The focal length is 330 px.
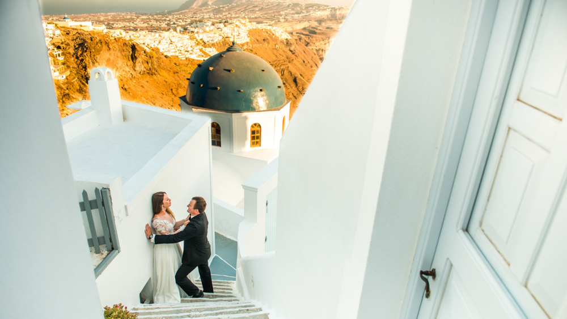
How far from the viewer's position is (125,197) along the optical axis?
3514 millimetres

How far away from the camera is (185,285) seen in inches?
184

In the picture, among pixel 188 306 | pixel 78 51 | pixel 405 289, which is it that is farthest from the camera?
pixel 78 51

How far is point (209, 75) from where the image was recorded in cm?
1433

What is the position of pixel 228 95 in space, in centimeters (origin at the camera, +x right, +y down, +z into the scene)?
(-227, -266, 1385)

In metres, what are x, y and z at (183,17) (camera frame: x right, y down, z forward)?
(-17.61, -25.05, 58.81)

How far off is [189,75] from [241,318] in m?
49.1

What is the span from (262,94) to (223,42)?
150ft

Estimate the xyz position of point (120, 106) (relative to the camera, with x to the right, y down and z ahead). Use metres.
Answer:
(-3.41, -1.10, 6.98)

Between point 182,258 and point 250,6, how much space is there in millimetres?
70580

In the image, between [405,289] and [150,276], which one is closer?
[405,289]

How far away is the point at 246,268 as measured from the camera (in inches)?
199

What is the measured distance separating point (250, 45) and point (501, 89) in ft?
215

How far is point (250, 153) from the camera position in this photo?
1421 centimetres

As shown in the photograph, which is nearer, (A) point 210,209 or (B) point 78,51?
(A) point 210,209

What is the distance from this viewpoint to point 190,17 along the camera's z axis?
194 ft

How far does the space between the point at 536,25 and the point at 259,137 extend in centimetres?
1377

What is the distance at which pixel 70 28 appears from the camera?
40.5 m

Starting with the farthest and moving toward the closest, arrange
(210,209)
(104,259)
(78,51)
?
1. (78,51)
2. (210,209)
3. (104,259)

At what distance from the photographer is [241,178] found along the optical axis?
46.6ft

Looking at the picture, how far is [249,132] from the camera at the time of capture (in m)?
14.2

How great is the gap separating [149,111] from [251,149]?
7.74m

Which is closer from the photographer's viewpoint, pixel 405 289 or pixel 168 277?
pixel 405 289
